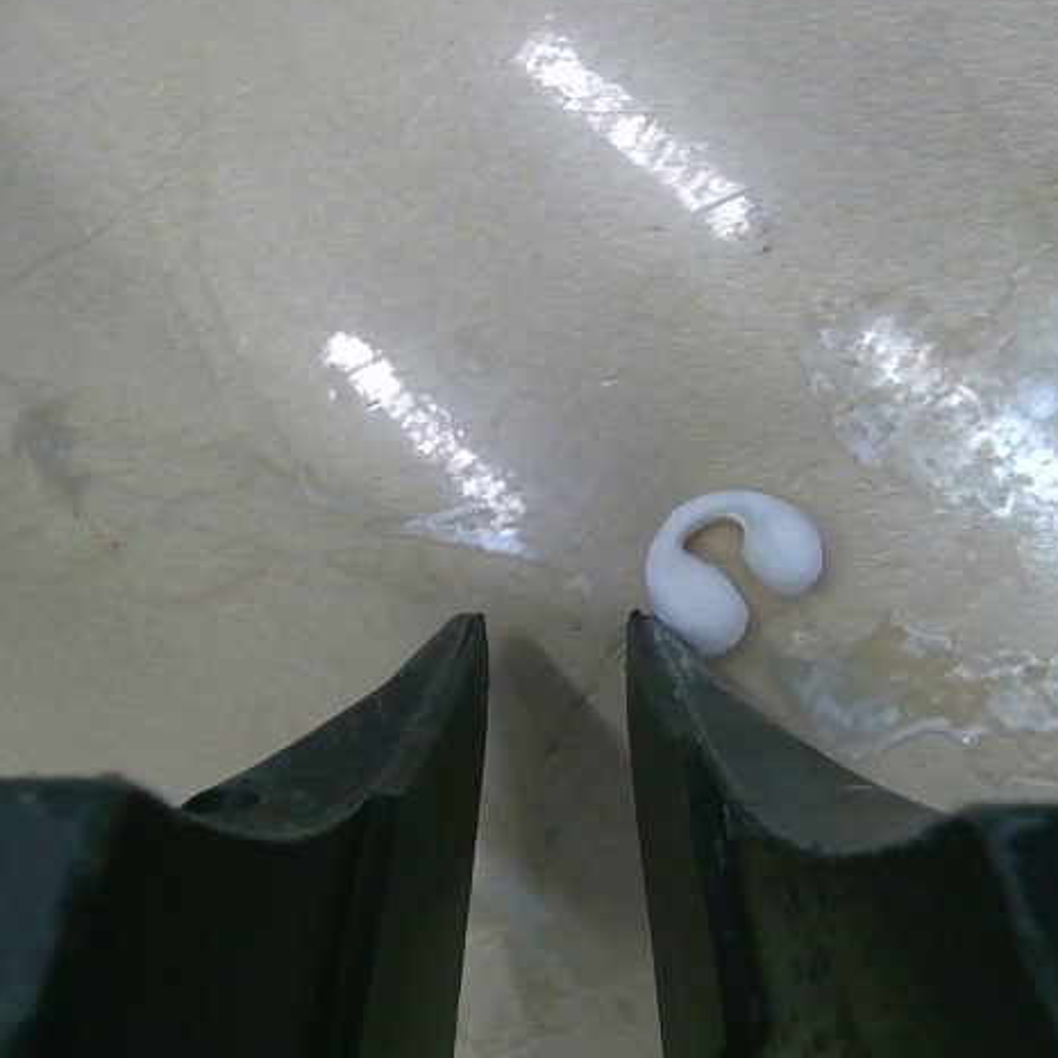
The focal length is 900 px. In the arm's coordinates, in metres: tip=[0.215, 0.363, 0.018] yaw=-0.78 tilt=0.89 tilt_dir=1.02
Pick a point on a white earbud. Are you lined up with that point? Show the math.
White earbud: pixel (698, 602)
Where the gripper would land if lowered vertically: (564, 629)
Offset right in the image: about 0.023 m
Offset up in the image: about 0.005 m
Image right, in the arm's axes = (cos(yaw), sin(yaw)) = (cos(-0.78), sin(-0.78)) = (0.711, -0.703)
Image up, in the arm's axes = (-sin(yaw), cos(yaw)) = (0.703, 0.711)
Move = offset right * image right + offset up * image up = 0.023 * (0.711, -0.703) + 0.005 * (0.703, 0.711) = (0.020, -0.013) m
New position = tip + move = (0.215, 0.363) + (0.020, -0.013) = (0.235, 0.350) m
Distance to move = sqrt(0.020^2 + (-0.013)^2) = 0.024 m
Lined up (within 0.02 m)? 0.024 >= 0.02, so no
